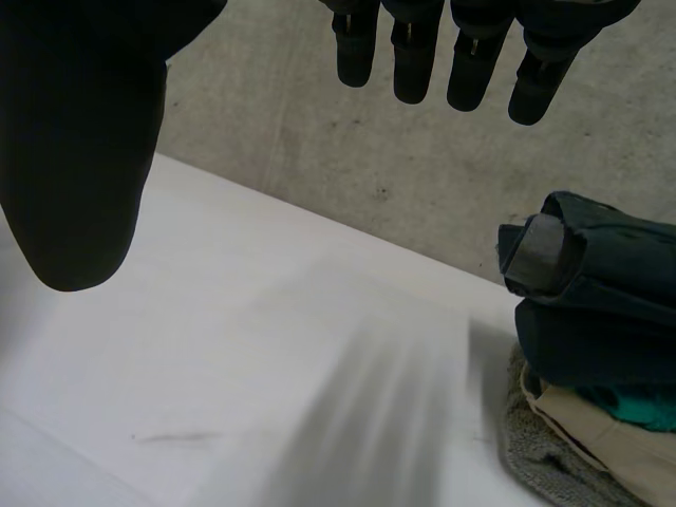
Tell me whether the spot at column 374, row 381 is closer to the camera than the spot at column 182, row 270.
Yes.
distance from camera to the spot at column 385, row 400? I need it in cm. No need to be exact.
32 cm.
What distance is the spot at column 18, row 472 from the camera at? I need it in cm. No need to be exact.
20 cm.
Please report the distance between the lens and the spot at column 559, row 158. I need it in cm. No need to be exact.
58 cm.
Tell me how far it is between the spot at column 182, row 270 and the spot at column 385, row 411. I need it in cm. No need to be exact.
24 cm.
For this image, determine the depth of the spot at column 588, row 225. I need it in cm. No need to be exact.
23 cm.
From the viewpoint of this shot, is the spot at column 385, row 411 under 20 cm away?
No.
